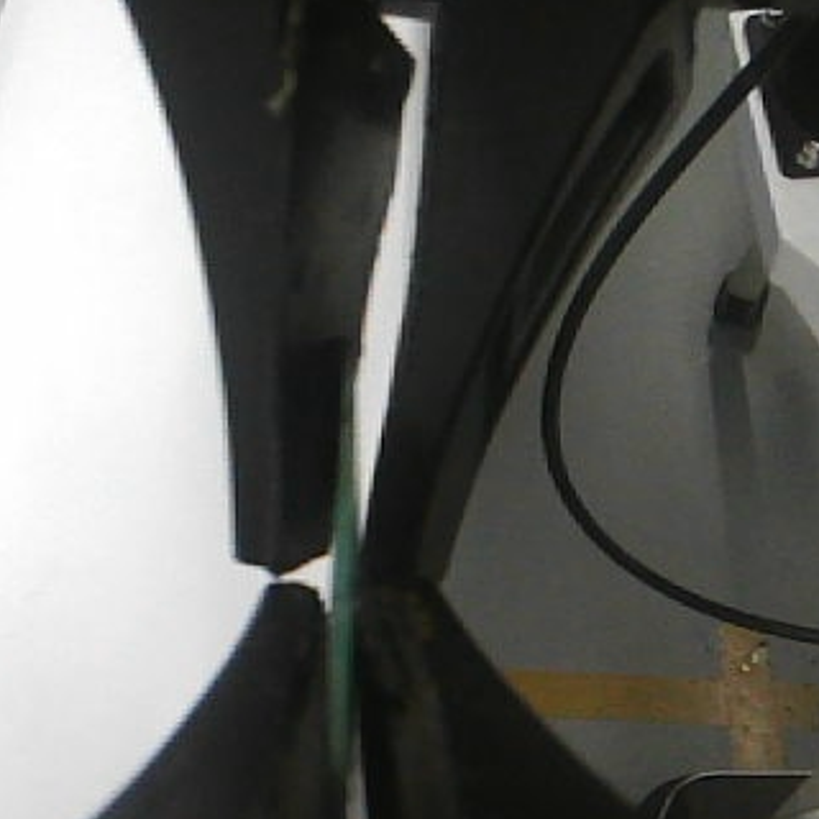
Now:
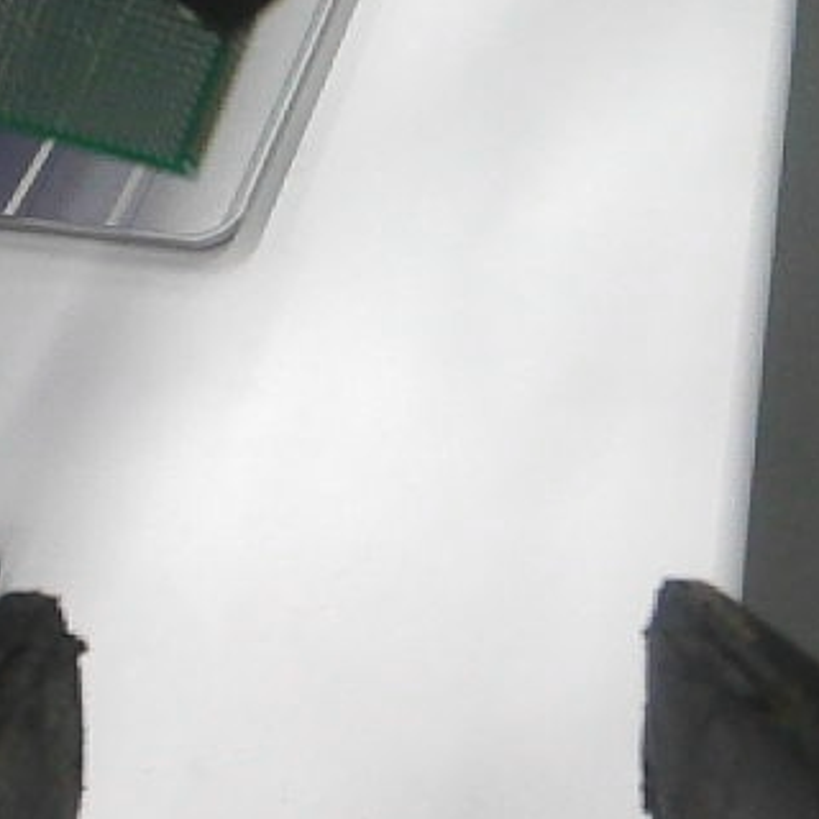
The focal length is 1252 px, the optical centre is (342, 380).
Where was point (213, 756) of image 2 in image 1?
out of view
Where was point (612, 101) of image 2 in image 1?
hidden
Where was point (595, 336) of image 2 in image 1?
hidden
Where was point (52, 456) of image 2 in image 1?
out of view
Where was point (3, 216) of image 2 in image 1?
out of view
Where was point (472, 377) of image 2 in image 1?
[151, 374]
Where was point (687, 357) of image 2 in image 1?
hidden
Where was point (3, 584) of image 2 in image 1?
out of view
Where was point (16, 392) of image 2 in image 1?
out of view
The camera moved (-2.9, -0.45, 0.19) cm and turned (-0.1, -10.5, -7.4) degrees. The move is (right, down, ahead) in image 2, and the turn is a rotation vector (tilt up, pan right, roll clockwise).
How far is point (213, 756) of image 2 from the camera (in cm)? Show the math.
Same point in image 1: out of view, so can't triangulate
Estimated depth ≈ 34.6 cm
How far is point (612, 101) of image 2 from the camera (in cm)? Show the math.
Same point in image 1: hidden, so can't triangulate
Estimated depth ≈ 47.3 cm
